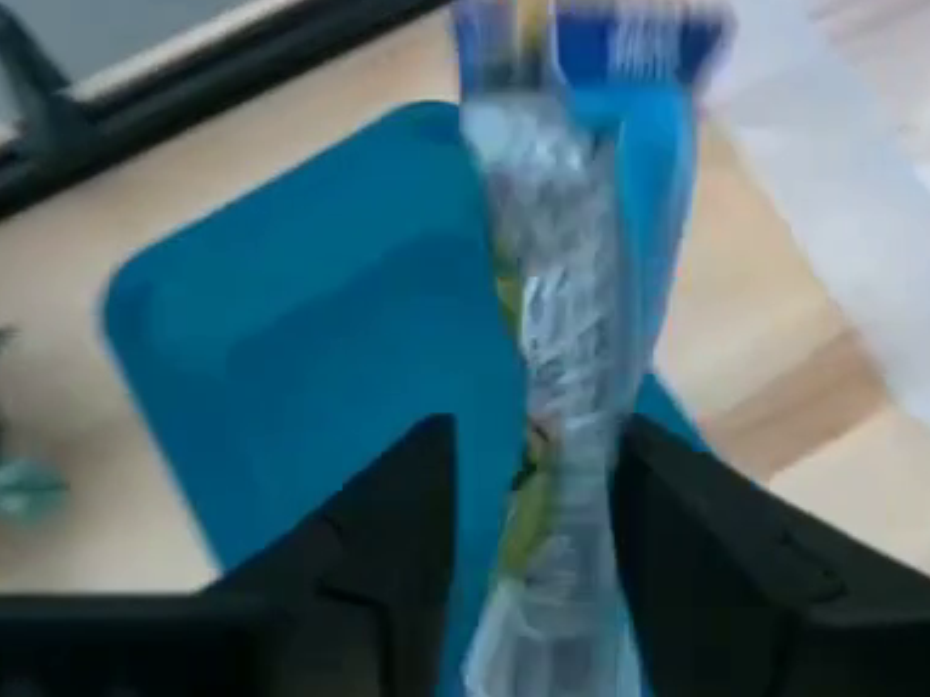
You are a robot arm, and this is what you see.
Input: Identify whether the end effector should move up or down in the wrist image to point at the blue granola bar @ (562,331).
Output: Up.
Input: What depth would a depth sensor at the camera report for the blue granola bar @ (562,331)?
Output: 3.7 inches.
